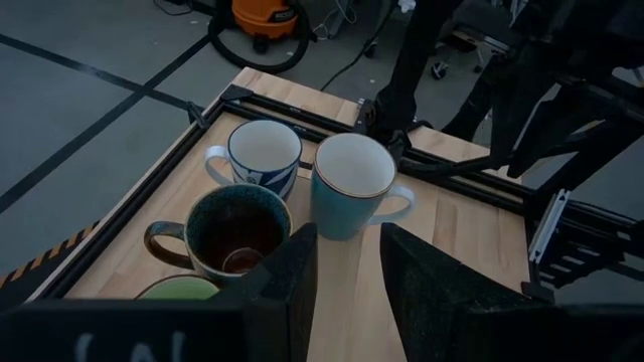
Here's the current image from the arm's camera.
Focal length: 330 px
In this picture, the pale handle at 215,152 is left of the gripper or right?
1. left 2. right
=> 1
What's the remaining forward stroke to the dark brown mug?
1. 41.7 cm 2. 7.0 cm 3. 23.0 cm 4. 12.7 cm
=> 3
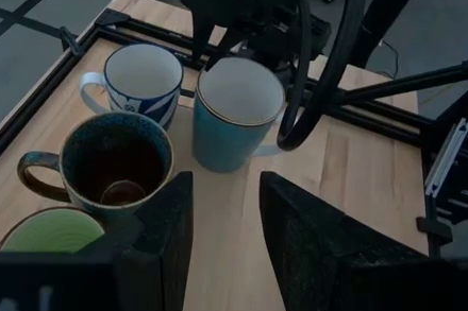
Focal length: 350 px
In this picture, the pale handle at 93,79 is left of the gripper or right?
1. left 2. right
=> 1
What's the remaining forward stroke to the blue mug at 241,91?
1. 12.8 cm 2. 25.8 cm 3. 52.4 cm
=> 2
